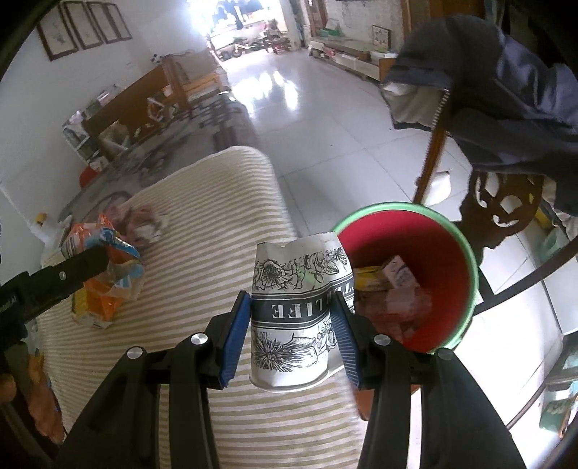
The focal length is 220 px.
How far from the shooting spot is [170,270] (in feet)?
0.837

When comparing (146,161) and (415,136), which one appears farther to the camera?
(415,136)

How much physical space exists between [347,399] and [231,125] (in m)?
0.488

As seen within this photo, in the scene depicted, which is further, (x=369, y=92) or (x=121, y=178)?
(x=369, y=92)

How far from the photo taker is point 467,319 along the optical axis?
209mm

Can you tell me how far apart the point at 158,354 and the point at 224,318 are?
0.034 meters

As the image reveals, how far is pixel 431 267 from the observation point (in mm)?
350

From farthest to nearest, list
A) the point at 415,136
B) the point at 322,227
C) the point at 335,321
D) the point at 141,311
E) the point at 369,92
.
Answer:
the point at 369,92
the point at 415,136
the point at 322,227
the point at 141,311
the point at 335,321

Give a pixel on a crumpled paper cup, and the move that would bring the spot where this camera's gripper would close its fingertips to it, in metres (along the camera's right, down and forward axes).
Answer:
[296,317], offset (0.003, 0.000, -0.024)

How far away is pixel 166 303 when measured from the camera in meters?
0.234

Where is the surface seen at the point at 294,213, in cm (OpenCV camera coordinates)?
(2.8, -16.1, 119.0)

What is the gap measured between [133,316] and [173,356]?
24.8cm

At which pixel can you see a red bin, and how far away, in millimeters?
(444, 259), 306 millimeters

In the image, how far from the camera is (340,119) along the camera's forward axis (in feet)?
5.124

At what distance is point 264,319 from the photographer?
10.9 cm

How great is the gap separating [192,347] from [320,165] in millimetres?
1391

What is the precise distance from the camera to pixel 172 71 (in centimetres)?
45.5

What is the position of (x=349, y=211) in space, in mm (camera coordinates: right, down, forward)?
(315, -162, 1121)

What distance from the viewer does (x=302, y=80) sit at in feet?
7.116
